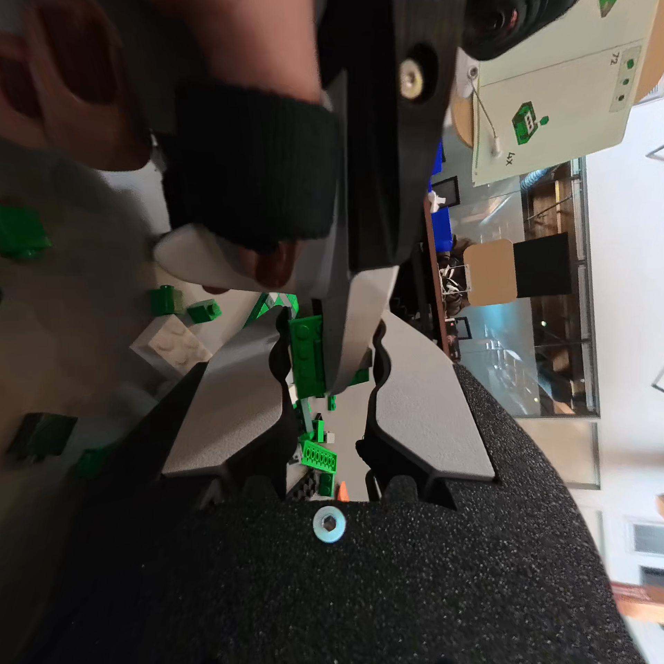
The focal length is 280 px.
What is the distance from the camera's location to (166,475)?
60mm

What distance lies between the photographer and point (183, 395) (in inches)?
3.13

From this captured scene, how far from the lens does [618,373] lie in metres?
3.180

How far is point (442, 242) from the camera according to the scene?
68.10 inches

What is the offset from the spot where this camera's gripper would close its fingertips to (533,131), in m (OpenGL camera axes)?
(0.240, 0.230, -0.190)

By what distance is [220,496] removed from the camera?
0.062 m

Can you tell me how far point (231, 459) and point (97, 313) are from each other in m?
0.071

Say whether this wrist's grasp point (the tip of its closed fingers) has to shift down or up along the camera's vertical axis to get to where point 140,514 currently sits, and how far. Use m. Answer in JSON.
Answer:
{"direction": "down", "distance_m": 0.045}

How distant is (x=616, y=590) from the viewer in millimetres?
2529

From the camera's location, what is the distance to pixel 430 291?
169.4cm

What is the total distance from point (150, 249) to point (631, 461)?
16.662 ft

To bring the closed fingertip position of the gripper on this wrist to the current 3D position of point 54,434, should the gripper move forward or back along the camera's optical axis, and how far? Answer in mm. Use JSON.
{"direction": "back", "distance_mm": 71}

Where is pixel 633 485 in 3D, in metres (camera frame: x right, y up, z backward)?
(3.621, -1.845, -3.343)

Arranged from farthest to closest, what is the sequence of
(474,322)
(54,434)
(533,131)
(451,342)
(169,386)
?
1. (474,322)
2. (451,342)
3. (533,131)
4. (169,386)
5. (54,434)

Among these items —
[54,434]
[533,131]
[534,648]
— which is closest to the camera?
[534,648]

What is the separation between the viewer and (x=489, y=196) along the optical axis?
3.321 m

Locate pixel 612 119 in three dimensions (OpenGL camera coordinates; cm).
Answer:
(33.2, 25.1, -33.0)

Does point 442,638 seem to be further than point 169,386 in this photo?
No

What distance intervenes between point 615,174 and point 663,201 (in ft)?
1.646

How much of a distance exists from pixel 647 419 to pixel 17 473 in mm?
4892

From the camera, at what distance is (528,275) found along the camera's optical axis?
1418 millimetres

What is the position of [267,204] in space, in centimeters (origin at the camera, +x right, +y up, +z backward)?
(-1.2, 2.4, -5.2)

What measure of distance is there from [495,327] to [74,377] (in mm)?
4116

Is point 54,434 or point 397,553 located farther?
point 54,434

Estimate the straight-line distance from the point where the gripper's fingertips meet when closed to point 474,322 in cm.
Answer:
394.6

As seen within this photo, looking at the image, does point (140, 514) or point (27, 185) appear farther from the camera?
point (27, 185)

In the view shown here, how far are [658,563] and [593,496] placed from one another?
3.282 feet
